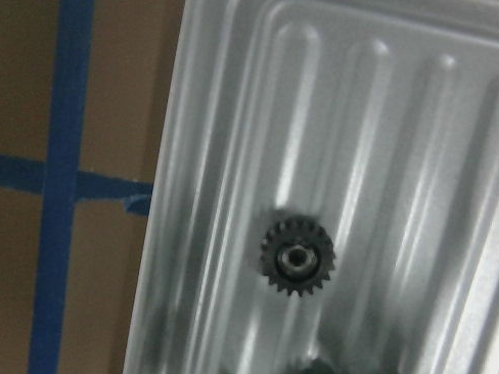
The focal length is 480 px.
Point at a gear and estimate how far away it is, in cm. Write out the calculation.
Position in the image: (297, 246)
Edge pixels: (298, 217), (298, 292)
Apparent span = 292 - 217 = 75 px
Physical span: about 2.2 cm
Distance from the camera = focal length * physical span / apparent span = 480 * 2.2 / 75 = 14.1 cm
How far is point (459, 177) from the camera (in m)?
0.139
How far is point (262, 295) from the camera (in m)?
0.148
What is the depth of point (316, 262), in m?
0.134
